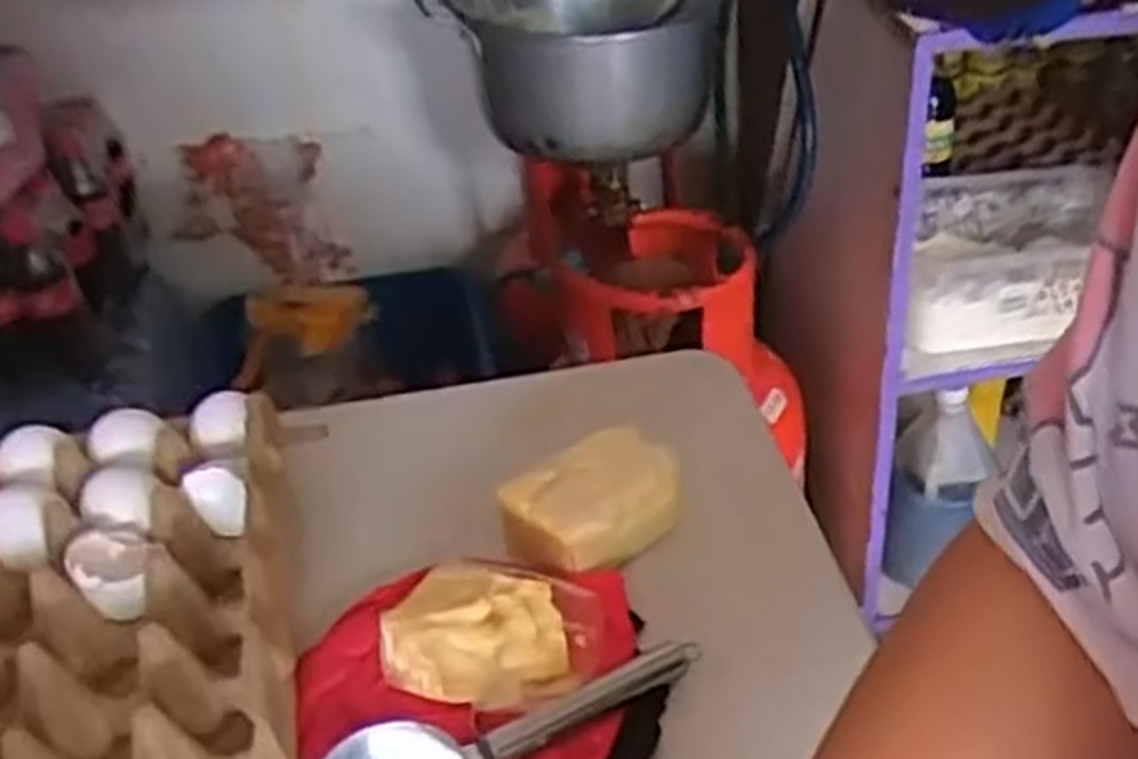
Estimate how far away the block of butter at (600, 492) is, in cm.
65.3
